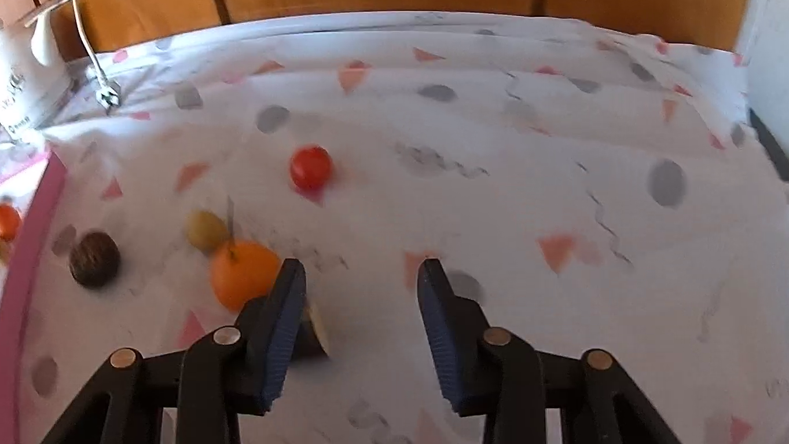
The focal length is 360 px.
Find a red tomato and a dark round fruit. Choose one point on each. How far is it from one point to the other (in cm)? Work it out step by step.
Red tomato: pixel (311, 164), depth ≈ 23.3 cm
Dark round fruit: pixel (96, 256), depth ≈ 18.8 cm
Gap across the image ≈ 16.0 cm
Depth gap = 23.3 − 18.8 = 4.5 cm
Straight-line distance = √(gap across the image² + depth gap²) = √(16.0² + 4.5²) = 16.6 cm
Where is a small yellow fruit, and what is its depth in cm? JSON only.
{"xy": [205, 230], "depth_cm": 20.4}
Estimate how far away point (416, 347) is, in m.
0.160
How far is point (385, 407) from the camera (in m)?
0.141
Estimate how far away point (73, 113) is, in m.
0.378
